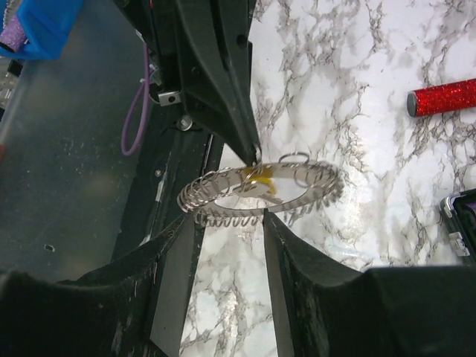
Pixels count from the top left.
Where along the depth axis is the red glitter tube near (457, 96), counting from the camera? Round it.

Roughly 39 cm from the viewpoint.

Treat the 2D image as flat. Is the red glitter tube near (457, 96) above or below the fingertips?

In the 2D image, the red glitter tube near (457, 96) is above the fingertips.

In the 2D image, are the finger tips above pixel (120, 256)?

Yes.

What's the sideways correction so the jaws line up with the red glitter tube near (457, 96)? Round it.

For the red glitter tube near (457, 96): 31 cm to the right.

